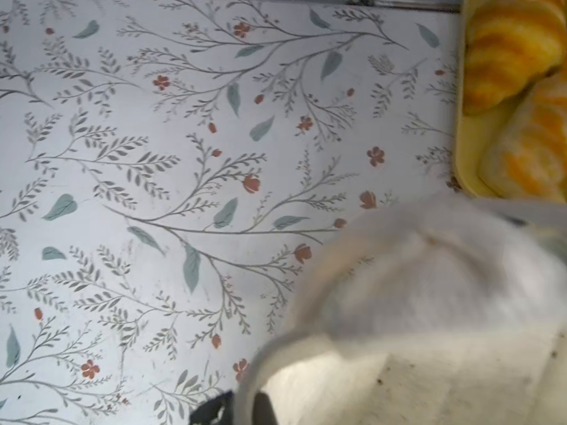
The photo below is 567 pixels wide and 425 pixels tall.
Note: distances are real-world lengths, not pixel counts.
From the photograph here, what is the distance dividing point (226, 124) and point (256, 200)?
74mm

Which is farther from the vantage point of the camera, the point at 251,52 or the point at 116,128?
the point at 251,52

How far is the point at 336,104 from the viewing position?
1.152 feet

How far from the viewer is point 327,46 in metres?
0.36

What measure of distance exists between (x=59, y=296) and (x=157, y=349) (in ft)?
0.32

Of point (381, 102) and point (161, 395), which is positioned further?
point (381, 102)

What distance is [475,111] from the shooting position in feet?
1.13

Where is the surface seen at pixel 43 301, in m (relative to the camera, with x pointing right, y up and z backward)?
(-0.208, -0.072, -0.296)

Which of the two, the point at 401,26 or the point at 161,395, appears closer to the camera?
the point at 161,395

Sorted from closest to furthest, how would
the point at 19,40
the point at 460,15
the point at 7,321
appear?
the point at 7,321 → the point at 19,40 → the point at 460,15

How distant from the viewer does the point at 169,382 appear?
0.30 m

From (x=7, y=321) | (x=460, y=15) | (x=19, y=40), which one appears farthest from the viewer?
(x=460, y=15)

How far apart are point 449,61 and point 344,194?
163mm

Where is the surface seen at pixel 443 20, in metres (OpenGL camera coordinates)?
(0.156, 0.177, -0.375)

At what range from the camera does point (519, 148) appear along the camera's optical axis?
1.016 feet

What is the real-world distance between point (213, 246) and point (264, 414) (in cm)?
24.2

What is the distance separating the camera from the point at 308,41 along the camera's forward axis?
14.12 inches

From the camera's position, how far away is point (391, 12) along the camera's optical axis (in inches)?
14.58

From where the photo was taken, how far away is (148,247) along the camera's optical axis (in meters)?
0.31

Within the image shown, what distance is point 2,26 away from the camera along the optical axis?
33.2 cm

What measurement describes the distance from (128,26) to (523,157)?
36.7 centimetres

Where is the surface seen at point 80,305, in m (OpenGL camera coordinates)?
(-0.176, -0.075, -0.299)

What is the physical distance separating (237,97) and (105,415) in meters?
0.28
